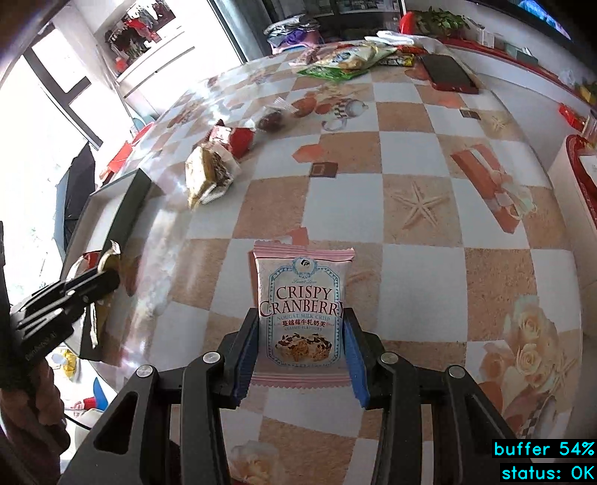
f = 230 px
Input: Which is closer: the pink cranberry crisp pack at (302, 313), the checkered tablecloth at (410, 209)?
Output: The pink cranberry crisp pack.
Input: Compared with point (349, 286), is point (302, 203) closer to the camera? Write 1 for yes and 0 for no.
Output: 0
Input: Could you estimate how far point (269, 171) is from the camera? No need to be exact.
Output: About 22 cm.
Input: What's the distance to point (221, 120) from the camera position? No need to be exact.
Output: About 27 cm.
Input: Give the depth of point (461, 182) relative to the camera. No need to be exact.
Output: About 15 cm.
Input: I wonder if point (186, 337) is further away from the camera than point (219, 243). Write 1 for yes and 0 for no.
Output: 0
